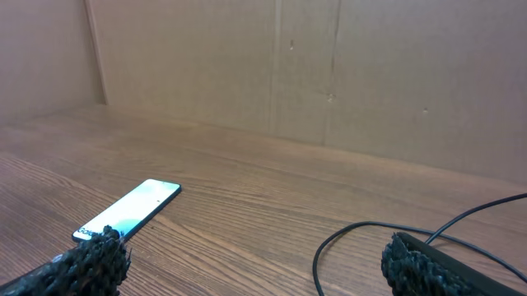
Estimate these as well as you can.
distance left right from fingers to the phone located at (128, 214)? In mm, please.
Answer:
Left: 202 millimetres
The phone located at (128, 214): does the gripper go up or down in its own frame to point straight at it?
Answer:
Down
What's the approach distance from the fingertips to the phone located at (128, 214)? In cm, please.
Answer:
Approx. 25.0 centimetres
